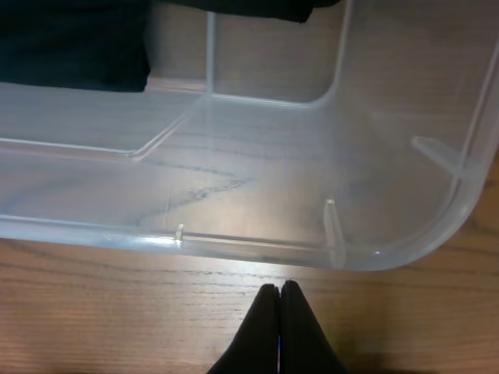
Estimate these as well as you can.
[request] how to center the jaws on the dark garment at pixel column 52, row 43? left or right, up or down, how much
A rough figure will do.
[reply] It needs 4 in left and 3 in up.
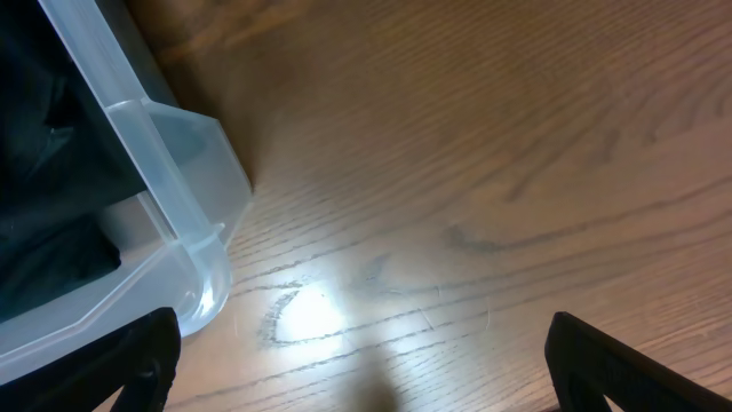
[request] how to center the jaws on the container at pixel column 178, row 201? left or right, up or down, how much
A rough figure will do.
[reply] It needs 3 in left and 1 in up.
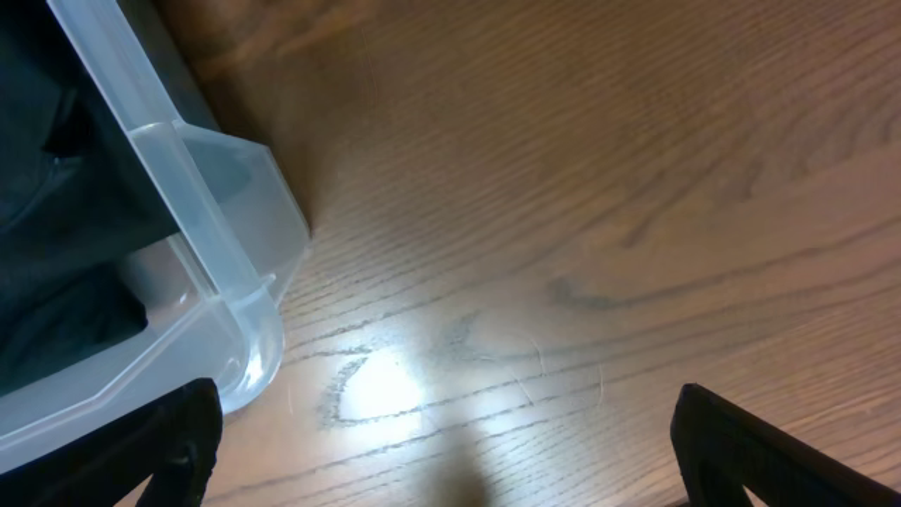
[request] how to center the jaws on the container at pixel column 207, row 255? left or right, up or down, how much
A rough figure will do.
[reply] It needs 3 in left and 0 in up.
